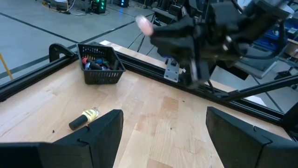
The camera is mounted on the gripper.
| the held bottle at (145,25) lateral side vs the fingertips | Left. |
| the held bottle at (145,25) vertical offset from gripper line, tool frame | Up: 0.063 meters. |
